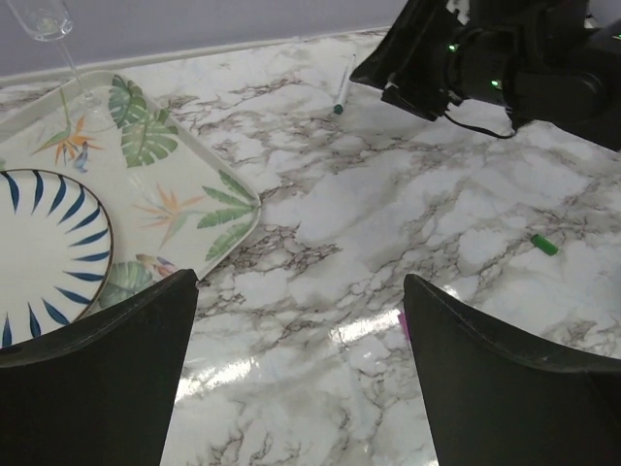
The gripper tips — how far from the striped plate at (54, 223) (centimeters)? Use a full sentence.

The Euclidean distance from the gripper fingertips to the striped plate is 36.9 centimetres.

What's the distance to the leaf-patterned tray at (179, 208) from the camera position (centimeters)? Use a full sentence.

As far as I can tell, the leaf-patterned tray is 43.4 centimetres from the camera.

Is the white-barrelled pen within a radius of 21 centimetres around the gripper fingertips? True or false?

False.

gripper has to go left to reach the leaf-patterned tray? True or false?

True.

